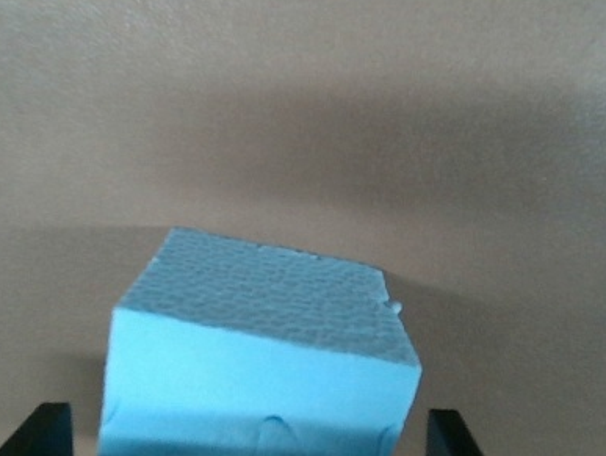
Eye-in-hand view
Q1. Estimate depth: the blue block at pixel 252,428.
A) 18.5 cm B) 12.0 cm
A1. B

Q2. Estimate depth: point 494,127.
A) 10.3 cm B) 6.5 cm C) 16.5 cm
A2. C

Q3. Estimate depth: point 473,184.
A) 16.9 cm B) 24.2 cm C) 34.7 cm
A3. A

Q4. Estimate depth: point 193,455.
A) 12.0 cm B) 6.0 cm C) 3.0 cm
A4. A

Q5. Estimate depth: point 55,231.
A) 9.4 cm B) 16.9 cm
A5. B

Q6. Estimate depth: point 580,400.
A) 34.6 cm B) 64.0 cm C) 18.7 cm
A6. C

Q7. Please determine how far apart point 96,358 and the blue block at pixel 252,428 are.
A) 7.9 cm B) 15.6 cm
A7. A

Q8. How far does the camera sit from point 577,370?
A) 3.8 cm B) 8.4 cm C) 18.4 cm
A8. C

